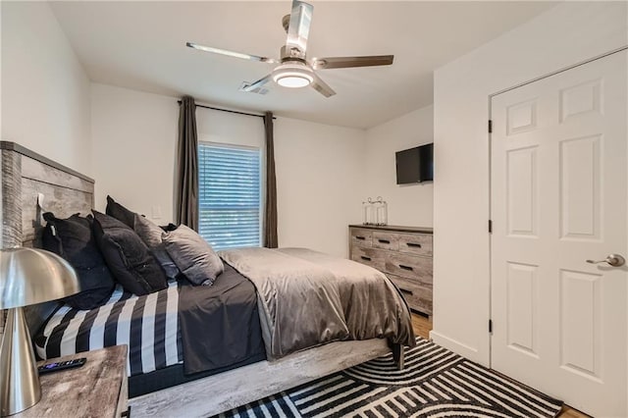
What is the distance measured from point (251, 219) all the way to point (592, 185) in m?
3.35

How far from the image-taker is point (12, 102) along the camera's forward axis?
1.35 metres

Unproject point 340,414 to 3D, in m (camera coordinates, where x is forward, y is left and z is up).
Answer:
(1.70, -0.15, -1.22)

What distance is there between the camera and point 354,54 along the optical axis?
2.40 m

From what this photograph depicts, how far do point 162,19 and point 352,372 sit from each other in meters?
2.88

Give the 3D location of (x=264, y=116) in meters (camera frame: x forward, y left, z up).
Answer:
(3.88, 0.67, 1.26)

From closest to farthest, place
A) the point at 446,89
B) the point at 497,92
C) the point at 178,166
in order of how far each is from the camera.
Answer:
the point at 497,92 < the point at 446,89 < the point at 178,166

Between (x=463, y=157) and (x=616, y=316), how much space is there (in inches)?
55.0

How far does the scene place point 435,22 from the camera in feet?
6.57

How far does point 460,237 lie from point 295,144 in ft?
8.50

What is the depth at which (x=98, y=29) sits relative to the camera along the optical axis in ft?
6.82

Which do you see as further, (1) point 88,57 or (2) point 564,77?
(1) point 88,57

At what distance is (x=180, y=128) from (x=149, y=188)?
778 mm

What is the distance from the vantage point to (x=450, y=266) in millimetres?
2525

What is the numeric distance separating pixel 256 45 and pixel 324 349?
2.33 metres

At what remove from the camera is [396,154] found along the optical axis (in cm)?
399

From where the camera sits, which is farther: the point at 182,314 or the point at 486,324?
the point at 486,324

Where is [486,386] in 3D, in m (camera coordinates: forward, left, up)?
(1.98, -1.20, -1.23)

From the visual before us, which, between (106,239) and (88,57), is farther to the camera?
(88,57)

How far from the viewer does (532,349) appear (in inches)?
77.9

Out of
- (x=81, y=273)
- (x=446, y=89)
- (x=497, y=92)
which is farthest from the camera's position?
(x=446, y=89)

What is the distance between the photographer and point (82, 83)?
2637 mm

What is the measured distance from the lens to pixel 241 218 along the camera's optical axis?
3840 mm
